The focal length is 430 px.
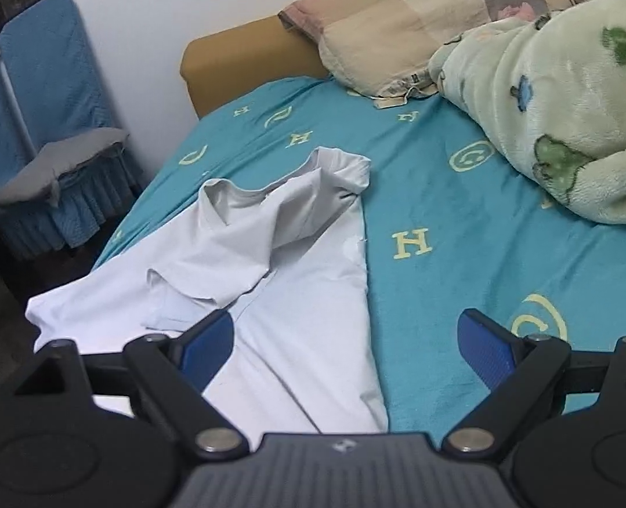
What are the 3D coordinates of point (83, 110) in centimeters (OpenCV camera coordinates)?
(-77.2, -45.4, 122.7)

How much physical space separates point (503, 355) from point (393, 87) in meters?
0.80

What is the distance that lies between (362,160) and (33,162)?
3.869 ft

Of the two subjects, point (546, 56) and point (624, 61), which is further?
point (546, 56)

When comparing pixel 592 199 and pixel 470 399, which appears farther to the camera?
pixel 592 199

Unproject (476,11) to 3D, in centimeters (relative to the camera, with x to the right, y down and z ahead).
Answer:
(36.1, -53.9, 80.2)

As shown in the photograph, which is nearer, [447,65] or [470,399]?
[470,399]

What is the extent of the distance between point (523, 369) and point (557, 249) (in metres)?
0.39

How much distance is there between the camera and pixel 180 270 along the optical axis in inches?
19.34

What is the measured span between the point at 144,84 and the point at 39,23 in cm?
46.0

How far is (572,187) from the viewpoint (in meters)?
0.39

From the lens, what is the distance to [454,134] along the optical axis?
0.67m

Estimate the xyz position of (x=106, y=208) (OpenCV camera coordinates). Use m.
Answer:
(-0.609, -0.122, 1.160)

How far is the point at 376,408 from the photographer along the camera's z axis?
0.31 m

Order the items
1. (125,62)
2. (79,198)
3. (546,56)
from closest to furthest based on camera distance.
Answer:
1. (546,56)
2. (79,198)
3. (125,62)

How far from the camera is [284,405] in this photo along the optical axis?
328 millimetres

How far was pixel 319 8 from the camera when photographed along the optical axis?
88.5 centimetres

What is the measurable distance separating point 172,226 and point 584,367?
56.6 cm

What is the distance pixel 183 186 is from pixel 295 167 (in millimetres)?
207

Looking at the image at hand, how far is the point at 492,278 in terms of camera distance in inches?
15.69

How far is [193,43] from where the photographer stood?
1.10 m

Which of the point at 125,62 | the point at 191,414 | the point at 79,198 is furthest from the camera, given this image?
the point at 125,62

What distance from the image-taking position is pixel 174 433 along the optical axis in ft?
0.21
